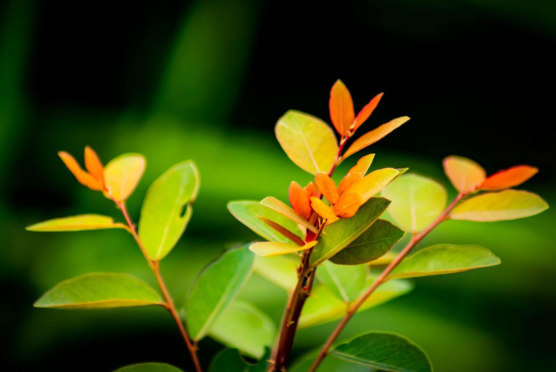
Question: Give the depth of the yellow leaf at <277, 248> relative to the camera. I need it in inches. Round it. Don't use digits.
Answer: Six inches.

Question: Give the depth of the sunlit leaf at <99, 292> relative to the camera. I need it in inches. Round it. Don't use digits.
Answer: Seven inches.

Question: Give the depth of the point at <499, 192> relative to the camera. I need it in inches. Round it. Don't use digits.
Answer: Seven inches.

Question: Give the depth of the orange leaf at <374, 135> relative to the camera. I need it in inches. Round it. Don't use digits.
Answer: Seven inches.

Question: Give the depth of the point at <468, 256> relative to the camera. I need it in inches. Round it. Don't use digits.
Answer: Seven inches.

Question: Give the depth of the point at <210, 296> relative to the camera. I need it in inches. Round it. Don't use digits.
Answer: Eight inches.

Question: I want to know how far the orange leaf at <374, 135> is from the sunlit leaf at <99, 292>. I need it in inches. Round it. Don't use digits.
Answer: Four inches.

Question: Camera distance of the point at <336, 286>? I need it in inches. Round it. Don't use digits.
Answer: Eight inches.

